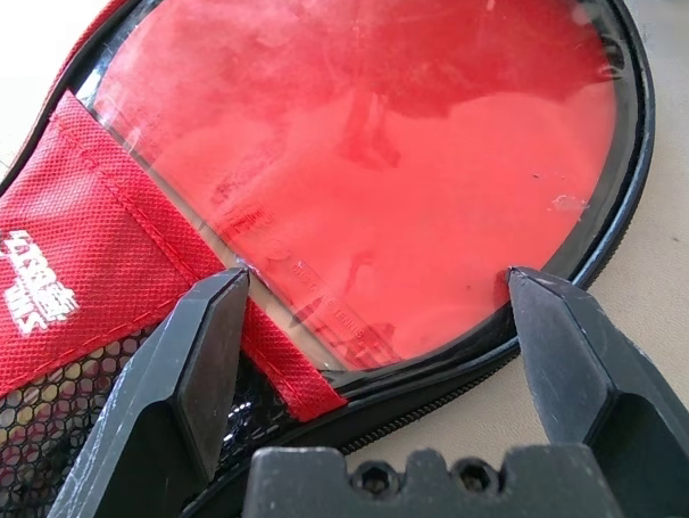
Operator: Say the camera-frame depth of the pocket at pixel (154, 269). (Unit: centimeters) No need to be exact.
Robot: About 12 centimeters.
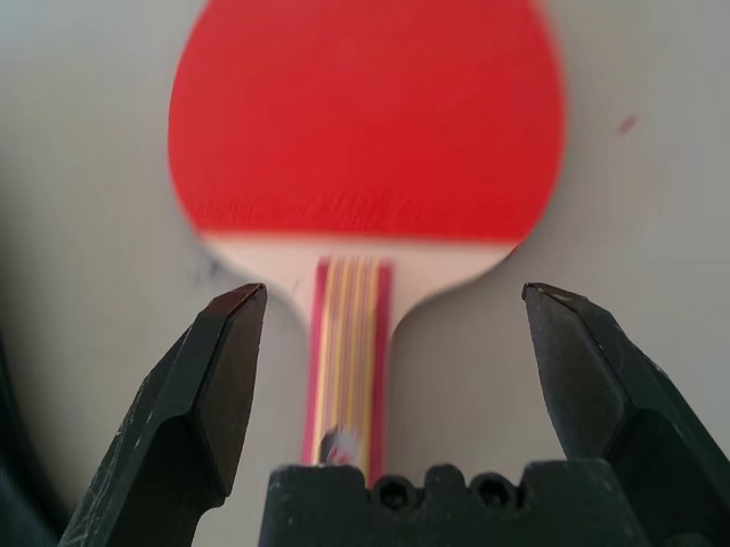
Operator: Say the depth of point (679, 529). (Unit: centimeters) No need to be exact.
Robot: About 7 centimeters.
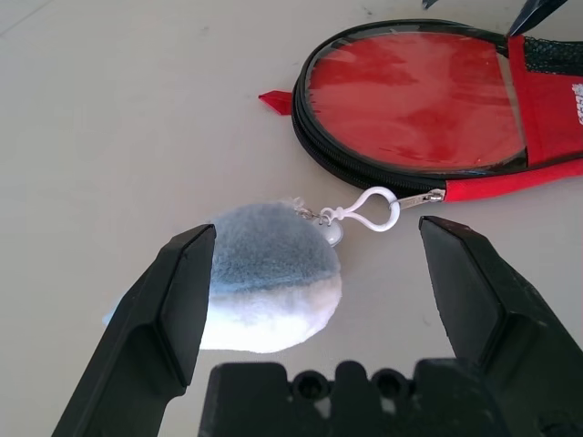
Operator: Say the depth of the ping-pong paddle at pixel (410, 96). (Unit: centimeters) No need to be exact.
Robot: About 28 centimeters.
